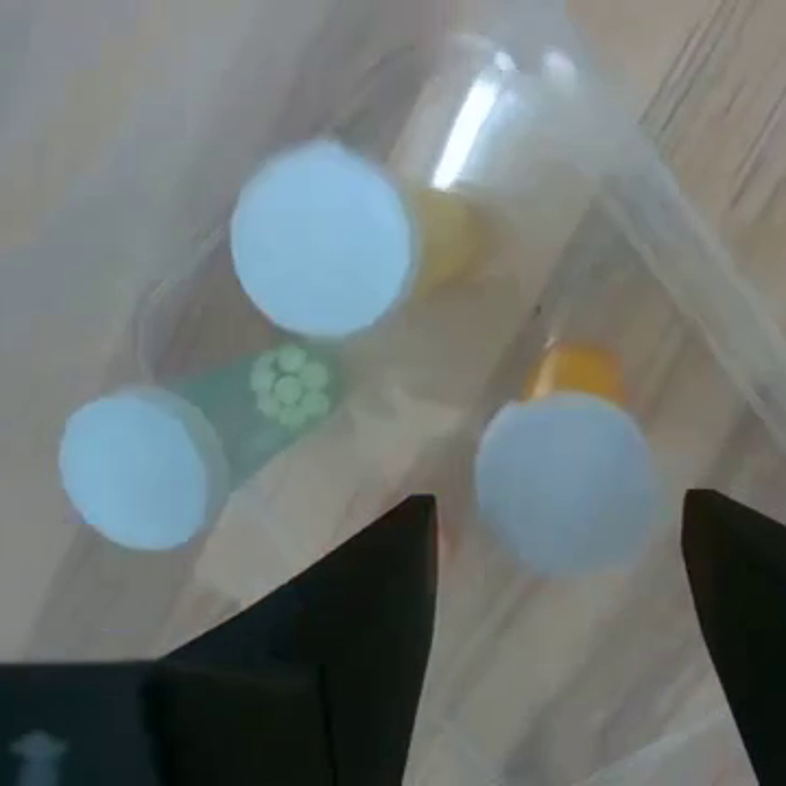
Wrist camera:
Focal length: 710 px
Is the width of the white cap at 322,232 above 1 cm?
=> yes
